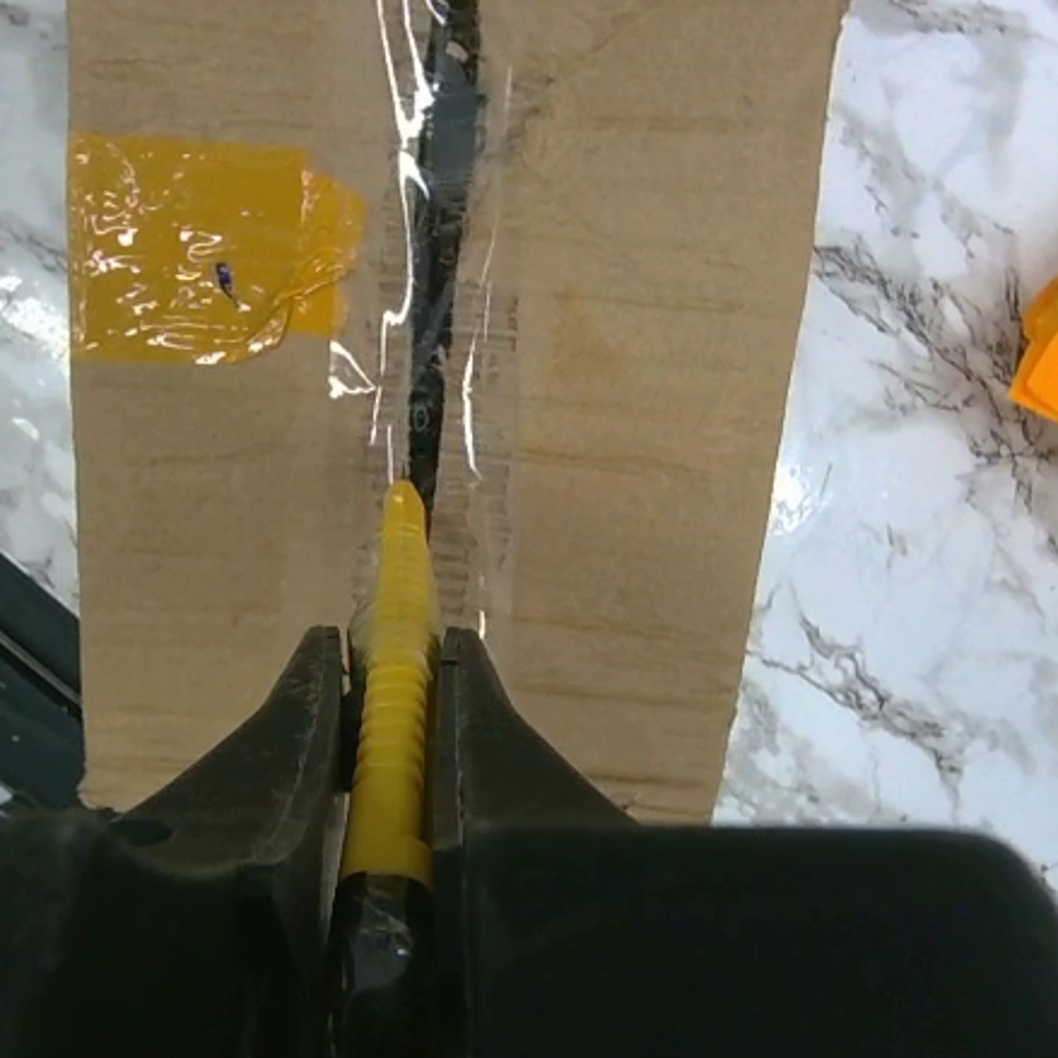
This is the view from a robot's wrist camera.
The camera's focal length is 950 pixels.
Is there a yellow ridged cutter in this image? yep
